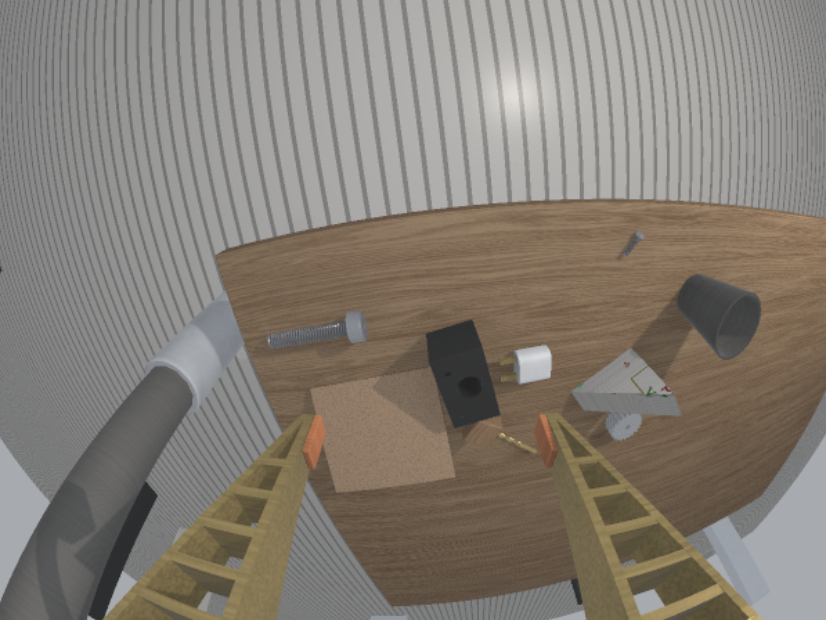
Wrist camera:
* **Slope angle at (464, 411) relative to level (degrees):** 0°
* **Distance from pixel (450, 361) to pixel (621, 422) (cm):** 28.0 cm
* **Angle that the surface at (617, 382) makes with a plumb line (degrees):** 0°
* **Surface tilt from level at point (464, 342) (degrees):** 90°
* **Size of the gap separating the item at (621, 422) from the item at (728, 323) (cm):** 13.9 cm
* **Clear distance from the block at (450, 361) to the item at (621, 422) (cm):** 19.3 cm
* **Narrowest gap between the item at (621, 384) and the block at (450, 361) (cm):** 11.0 cm
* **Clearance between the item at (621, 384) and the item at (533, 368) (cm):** 5.8 cm
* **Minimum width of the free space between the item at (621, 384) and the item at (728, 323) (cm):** 7.1 cm
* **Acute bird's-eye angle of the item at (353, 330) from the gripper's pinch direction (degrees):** 8°
